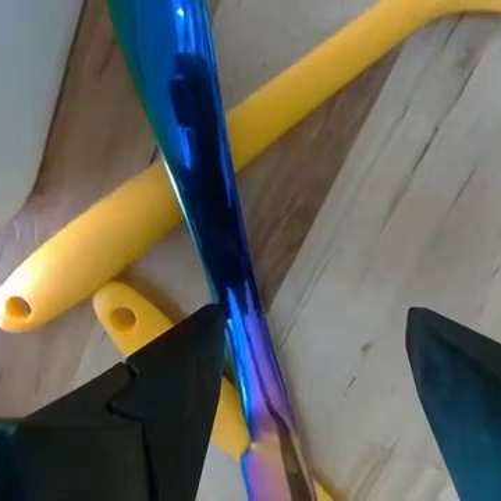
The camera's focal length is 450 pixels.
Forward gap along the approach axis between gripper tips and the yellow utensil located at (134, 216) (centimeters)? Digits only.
1.7
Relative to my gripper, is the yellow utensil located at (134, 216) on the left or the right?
left
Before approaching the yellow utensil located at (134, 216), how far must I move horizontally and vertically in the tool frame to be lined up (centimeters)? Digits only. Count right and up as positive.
[-4.6, 2.5]
